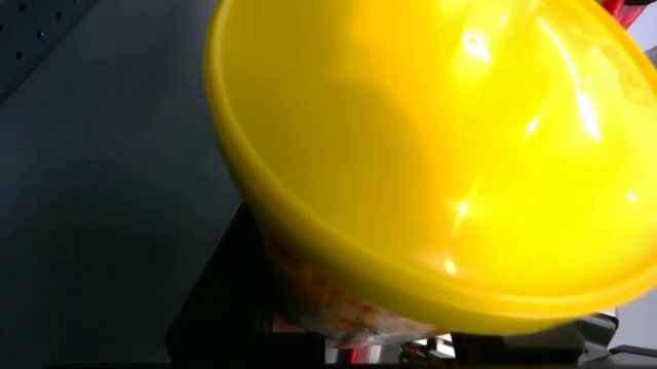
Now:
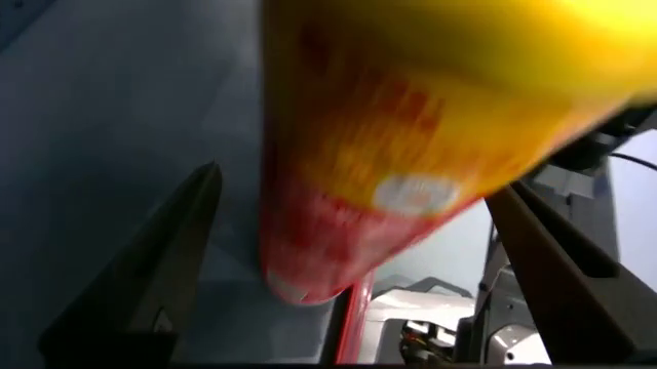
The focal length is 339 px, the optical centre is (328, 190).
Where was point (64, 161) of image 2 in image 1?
[66, 213]
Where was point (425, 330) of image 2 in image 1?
[424, 342]
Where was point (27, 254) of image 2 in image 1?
[30, 313]
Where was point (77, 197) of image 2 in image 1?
[80, 250]
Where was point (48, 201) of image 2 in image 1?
[51, 256]
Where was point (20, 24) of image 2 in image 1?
[18, 71]
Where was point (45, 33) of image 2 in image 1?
[43, 79]
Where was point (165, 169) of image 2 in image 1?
[168, 217]
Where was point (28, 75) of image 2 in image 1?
[27, 124]
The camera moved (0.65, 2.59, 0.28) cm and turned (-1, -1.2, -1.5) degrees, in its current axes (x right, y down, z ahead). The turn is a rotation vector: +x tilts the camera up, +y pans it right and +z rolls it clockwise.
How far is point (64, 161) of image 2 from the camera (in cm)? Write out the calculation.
In image 1: (66, 213)
Lens distortion: small
Corrected for the turn = (66, 213) rotated by (1, 1.2, 1.5) degrees = (77, 200)
Parallax in y = 200 - 161 = 39 px
Pixels from centre = 200 - 190 = 10 px
Depth = (focal length · move down - pixels from centre · move ahead) / parallax = (339 · 2.59 - 10 · 0.28) / 39 = (878.01 - 2.8) / 39 = 875.21 / 39 = 22.4 cm
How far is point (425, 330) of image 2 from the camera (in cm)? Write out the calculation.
In image 1: (424, 342)
Lens distortion: small
Corrected for the turn = (424, 342) rotated by (1, 1.2, 1.5) degrees = (427, 338)
Parallax in y = 338 - 330 = 8 px, too small to triangulate
Depth ≈ 96.9 cm
